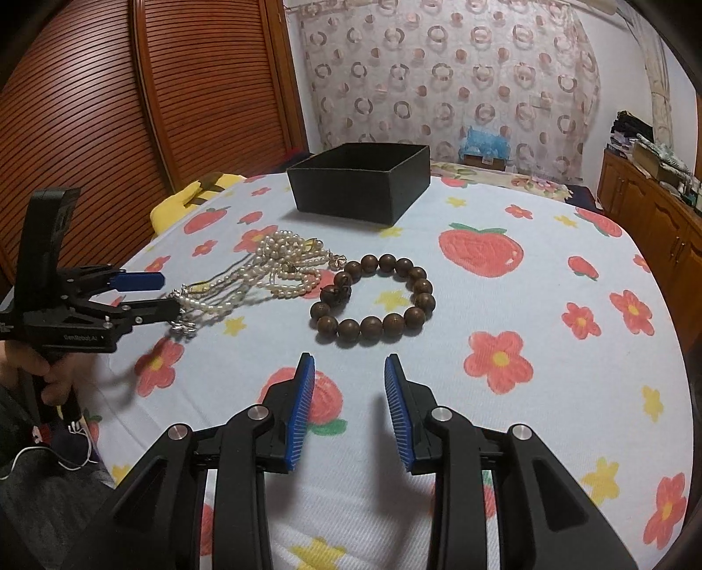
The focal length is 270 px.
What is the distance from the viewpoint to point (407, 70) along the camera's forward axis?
1.440 metres

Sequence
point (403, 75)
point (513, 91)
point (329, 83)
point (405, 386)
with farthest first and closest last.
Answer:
point (329, 83), point (403, 75), point (513, 91), point (405, 386)

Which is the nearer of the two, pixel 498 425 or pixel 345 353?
pixel 498 425

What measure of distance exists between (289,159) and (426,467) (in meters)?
1.487

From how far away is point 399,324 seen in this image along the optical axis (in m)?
0.157

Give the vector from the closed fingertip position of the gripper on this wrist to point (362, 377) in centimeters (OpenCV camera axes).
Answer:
(0.6, 0.9, 1.7)

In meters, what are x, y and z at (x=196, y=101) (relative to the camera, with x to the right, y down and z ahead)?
(-0.588, -0.747, 0.708)

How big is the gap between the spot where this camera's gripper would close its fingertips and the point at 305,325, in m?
0.063

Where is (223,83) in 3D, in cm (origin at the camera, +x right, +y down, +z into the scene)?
(-53.2, -89.1, 77.4)

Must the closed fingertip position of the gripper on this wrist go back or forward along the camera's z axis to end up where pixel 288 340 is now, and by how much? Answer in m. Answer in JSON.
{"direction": "forward", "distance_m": 0.044}

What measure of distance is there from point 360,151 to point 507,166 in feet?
6.159

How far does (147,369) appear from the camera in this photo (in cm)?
16.5

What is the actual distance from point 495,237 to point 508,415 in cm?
17.2

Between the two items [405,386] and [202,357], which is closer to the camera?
[405,386]

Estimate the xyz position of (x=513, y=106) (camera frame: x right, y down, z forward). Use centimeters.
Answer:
(116.4, -135.1, 129.8)

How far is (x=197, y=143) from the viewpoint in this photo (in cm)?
79.3

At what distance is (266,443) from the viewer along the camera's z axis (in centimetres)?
6.7

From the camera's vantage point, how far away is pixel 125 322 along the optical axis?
13.8cm

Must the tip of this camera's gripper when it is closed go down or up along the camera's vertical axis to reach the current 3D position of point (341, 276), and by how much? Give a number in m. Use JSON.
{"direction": "up", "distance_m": 0.051}

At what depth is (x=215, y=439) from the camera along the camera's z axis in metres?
0.068

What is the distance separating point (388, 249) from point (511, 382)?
14.9 cm

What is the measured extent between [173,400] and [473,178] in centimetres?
129.2

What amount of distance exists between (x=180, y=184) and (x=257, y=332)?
3.060ft

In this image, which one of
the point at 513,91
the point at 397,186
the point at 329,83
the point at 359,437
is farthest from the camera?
the point at 329,83

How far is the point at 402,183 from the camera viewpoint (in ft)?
0.824

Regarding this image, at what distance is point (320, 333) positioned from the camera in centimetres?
16.7

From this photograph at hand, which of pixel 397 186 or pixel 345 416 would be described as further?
pixel 397 186
